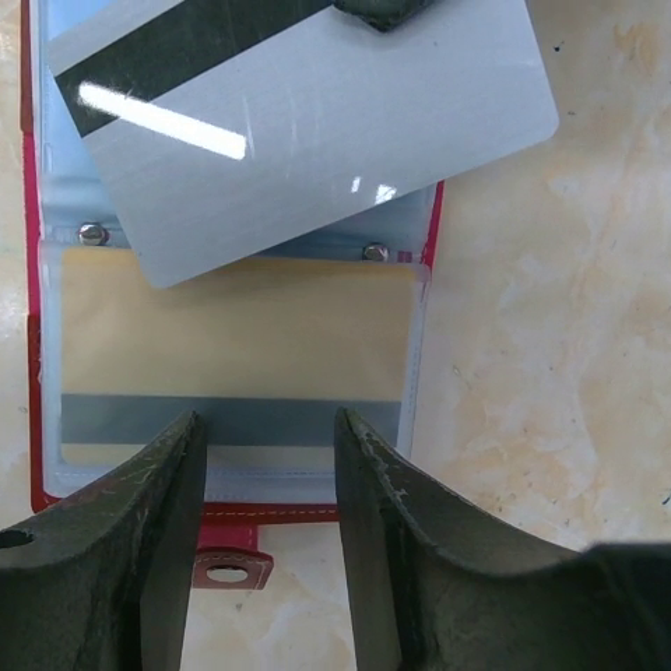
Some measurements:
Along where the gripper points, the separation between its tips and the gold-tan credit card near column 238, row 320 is 1.8cm.
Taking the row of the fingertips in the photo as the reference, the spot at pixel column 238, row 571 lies below it.
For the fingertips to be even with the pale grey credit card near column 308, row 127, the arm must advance 1.9cm.
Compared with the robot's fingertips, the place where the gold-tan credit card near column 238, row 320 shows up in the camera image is higher.
